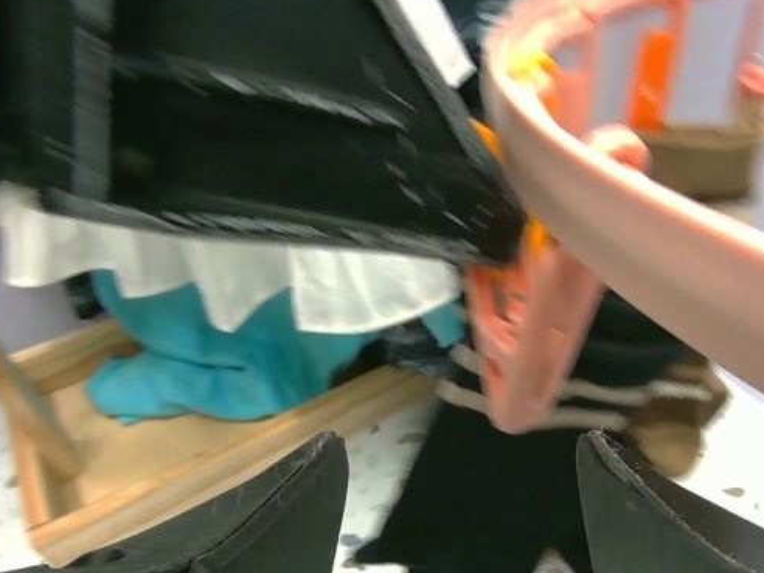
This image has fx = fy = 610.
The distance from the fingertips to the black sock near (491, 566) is 15.4 cm.
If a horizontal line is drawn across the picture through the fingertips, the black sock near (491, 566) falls below it.
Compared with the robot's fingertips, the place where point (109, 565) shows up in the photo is lower.
